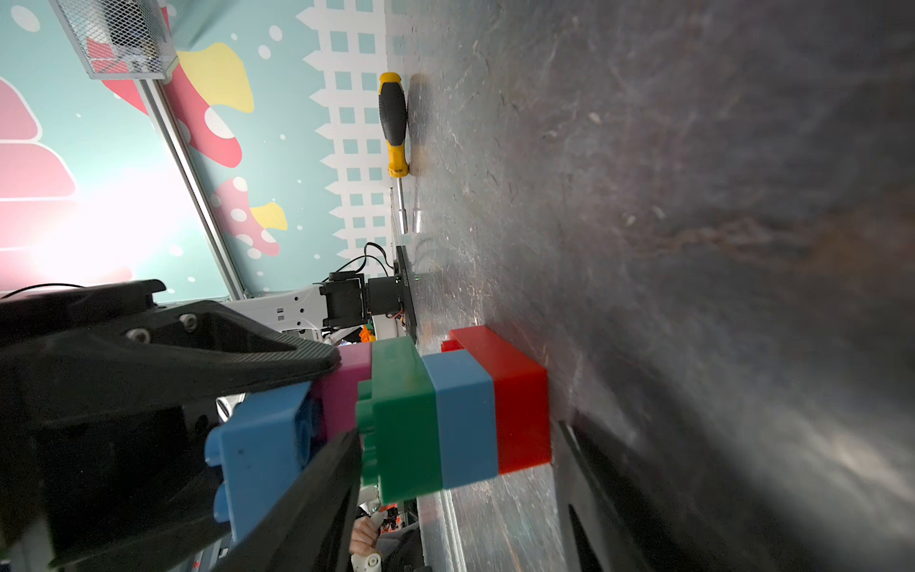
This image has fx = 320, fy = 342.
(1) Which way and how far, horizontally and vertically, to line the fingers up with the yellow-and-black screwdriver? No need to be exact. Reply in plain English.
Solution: Aiming the tool tip at the yellow-and-black screwdriver without moving forward requires 7 centimeters to the left and 9 centimeters up.
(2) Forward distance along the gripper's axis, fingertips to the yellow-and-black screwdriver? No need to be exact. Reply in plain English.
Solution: The gripper's remaining advance to be level with the yellow-and-black screwdriver is 34 centimeters.
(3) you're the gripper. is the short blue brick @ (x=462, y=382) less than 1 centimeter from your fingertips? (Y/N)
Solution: N
